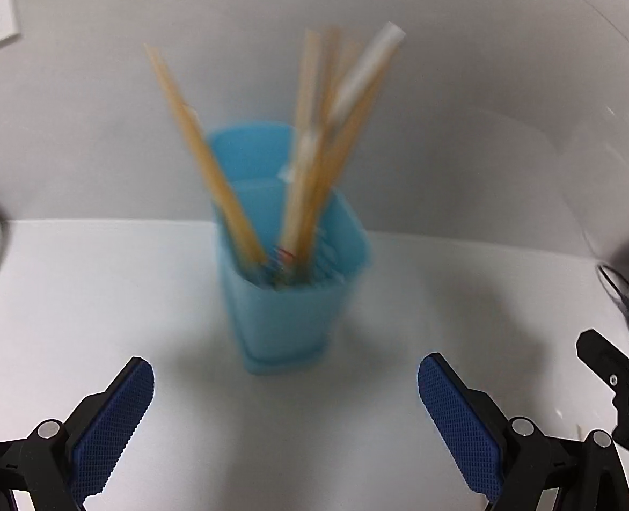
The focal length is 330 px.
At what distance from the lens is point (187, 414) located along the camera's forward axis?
0.228 meters

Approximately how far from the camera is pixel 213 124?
248 millimetres

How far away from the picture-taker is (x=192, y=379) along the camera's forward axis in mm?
247

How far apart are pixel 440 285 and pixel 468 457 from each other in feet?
0.971

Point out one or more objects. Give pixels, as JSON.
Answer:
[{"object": "blue plastic utensil holder", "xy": [287, 284]}]

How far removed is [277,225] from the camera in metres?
0.231

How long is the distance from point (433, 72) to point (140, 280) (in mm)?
325

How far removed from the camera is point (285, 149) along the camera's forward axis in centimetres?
26.0

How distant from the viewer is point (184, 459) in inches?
8.04

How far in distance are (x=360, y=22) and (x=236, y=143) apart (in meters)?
0.137

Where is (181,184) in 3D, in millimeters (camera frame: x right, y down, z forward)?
(-126, -69, 293)

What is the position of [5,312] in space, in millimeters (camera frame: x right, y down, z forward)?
(-332, 58, 236)

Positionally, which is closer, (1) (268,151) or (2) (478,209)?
(1) (268,151)

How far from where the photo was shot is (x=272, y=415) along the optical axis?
240 mm

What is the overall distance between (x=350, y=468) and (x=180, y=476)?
0.133 m

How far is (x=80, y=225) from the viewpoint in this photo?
319 mm

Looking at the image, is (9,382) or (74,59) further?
(9,382)

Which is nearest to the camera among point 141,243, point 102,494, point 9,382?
point 102,494
